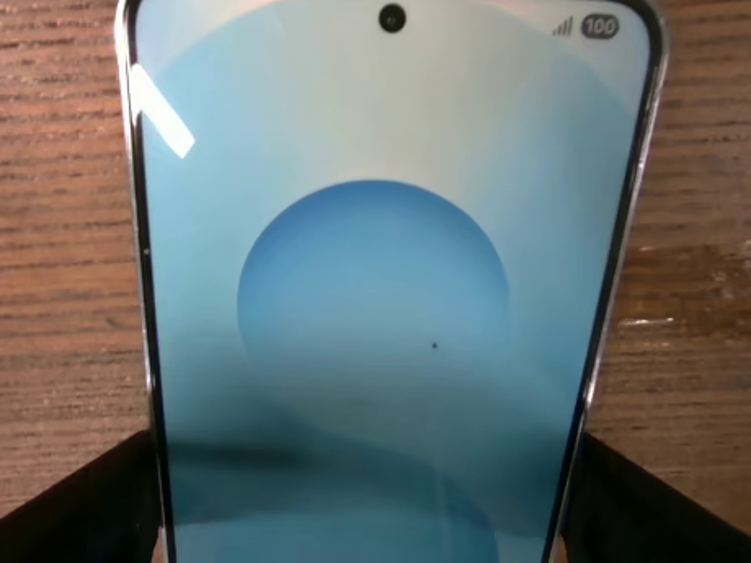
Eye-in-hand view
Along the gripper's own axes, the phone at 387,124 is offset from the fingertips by 4 millimeters to the right, 58 millimeters up and 3 millimeters forward.
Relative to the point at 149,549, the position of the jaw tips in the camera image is higher.
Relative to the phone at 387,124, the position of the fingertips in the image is lower.
